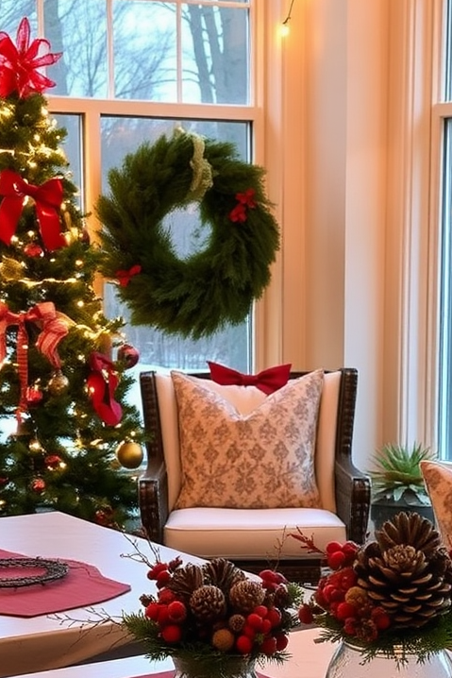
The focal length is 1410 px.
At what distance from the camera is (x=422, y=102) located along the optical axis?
227 inches

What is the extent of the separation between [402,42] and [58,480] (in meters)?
2.24

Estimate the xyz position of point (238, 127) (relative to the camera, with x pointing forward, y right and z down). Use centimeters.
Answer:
(624, 5, -93)

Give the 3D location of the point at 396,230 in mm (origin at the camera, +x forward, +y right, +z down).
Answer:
(5813, 701, -441)

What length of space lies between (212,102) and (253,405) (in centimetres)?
163

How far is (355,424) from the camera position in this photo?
19.1 ft

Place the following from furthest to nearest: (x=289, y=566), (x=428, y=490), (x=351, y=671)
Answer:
(x=289, y=566) > (x=428, y=490) > (x=351, y=671)

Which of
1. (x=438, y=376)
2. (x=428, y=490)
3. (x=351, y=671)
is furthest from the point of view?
(x=438, y=376)

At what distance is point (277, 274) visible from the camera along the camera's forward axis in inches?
242

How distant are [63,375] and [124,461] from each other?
0.39 metres

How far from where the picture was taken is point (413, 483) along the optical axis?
560cm

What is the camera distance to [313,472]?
5000 millimetres

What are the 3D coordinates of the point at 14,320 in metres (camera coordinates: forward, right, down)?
(5.17, -0.78, -0.07)

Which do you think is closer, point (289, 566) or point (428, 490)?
point (428, 490)

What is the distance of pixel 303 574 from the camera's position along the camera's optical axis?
179 inches

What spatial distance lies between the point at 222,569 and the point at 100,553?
1.44 metres

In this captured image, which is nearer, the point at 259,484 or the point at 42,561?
the point at 42,561

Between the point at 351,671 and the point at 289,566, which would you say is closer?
the point at 351,671

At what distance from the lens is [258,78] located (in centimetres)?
622

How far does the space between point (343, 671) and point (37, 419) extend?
12.1ft

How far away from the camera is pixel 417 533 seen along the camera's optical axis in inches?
65.1

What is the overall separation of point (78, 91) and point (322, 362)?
1.53 metres

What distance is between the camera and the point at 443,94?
18.8ft
